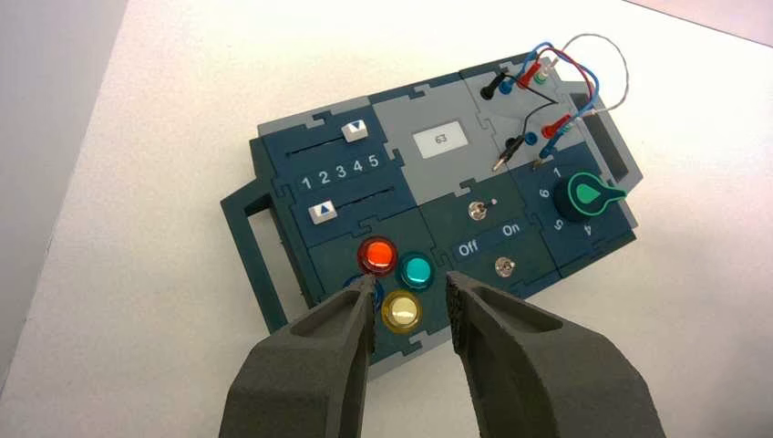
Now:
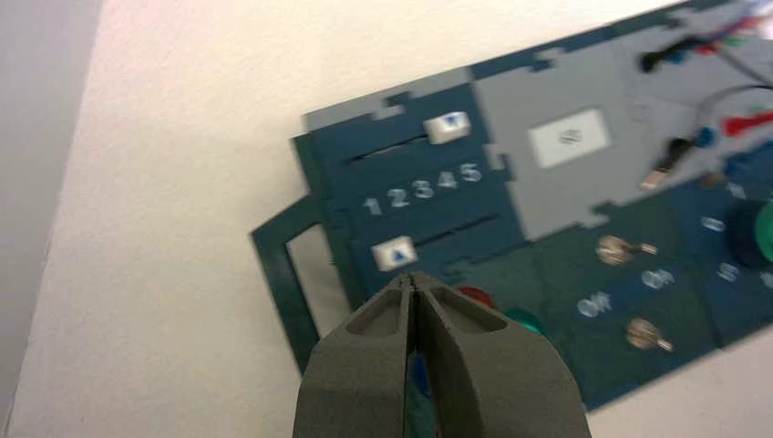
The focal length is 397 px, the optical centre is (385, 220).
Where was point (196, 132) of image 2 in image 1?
[175, 153]
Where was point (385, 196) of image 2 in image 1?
[317, 176]
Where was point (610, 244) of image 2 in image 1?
[476, 207]
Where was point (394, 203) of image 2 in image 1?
[322, 181]
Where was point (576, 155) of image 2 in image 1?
[445, 150]
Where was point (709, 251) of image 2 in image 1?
[543, 210]
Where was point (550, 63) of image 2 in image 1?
[423, 93]
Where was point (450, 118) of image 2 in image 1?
[355, 123]
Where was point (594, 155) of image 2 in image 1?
[458, 150]
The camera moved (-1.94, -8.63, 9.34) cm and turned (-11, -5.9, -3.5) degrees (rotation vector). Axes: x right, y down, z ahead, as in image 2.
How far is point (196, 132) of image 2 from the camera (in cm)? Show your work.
In image 1: (175, 153)
Lens distortion: small
With the camera's turn undone = (175, 153) rotated by (11, 5.9, 3.5) degrees = (222, 64)
Disparity in y = 64 - 132 = -68 px
Pixels from centre = 64 - 220 = -156 px
Depth = (focal length × move down - pixels from centre × move ahead) / disparity = (397 × (-8.63) - (-156) × 9.34) / (-68) = (-3426.11 - (-1457.04)) / (-68) = -1969.07 / (-68) = 29.0 cm
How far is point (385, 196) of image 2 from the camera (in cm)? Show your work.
In image 1: (317, 176)
Lens distortion: small
With the camera's turn undone = (317, 176) rotated by (11, 5.9, 3.5) degrees = (362, 94)
Disparity in y = 94 - 196 = -102 px
Pixels from centre = 94 - 220 = -126 px
Depth = (focal length × move down - pixels from centre × move ahead) / disparity = (397 × (-8.63) - (-126) × 9.34) / (-102) = (-3426.11 - (-1176.84)) / (-102) = -2249.27 / (-102) = 22.1 cm
